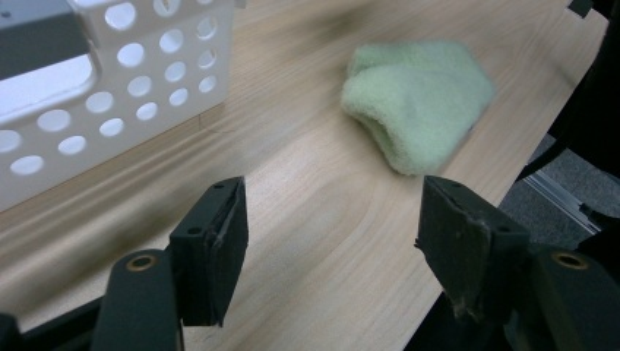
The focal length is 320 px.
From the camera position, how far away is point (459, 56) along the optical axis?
0.215 meters

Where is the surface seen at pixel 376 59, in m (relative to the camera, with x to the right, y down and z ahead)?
(0.043, -0.073, 0.198)

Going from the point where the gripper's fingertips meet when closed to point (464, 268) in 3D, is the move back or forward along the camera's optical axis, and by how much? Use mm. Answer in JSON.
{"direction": "back", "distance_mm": 37}

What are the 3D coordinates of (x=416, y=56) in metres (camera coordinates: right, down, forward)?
(0.070, -0.077, 0.204)

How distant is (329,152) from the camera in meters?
0.171

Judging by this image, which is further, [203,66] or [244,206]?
[203,66]

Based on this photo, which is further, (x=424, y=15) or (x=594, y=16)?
(x=594, y=16)

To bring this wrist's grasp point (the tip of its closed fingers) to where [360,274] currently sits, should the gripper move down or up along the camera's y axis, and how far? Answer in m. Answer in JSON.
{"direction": "down", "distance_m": 0.037}

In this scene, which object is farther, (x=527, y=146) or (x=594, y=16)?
(x=594, y=16)

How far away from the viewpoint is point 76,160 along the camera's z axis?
125 millimetres

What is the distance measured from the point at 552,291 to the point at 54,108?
140mm

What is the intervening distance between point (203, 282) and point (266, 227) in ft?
0.242

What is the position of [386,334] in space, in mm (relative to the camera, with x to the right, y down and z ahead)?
(32, 66, 130)

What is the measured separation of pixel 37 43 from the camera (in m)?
0.072

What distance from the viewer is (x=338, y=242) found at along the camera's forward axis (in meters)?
0.146

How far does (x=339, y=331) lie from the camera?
0.126m

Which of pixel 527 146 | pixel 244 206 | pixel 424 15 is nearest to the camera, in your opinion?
pixel 244 206

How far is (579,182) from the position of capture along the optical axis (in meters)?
1.175

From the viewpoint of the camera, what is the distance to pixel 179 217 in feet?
0.443

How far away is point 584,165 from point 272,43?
1.500 m

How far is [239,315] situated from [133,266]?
6.7 cm

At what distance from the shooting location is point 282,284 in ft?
0.429

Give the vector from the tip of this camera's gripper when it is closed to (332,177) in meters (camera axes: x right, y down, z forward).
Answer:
(0.002, -0.005, 0.051)

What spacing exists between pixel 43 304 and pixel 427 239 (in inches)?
5.18

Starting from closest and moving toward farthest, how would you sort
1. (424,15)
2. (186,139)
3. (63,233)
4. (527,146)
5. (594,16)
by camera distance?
(63,233) → (186,139) → (527,146) → (424,15) → (594,16)

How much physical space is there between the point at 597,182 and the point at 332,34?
145.5 centimetres

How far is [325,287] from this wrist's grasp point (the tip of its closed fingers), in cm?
4.7
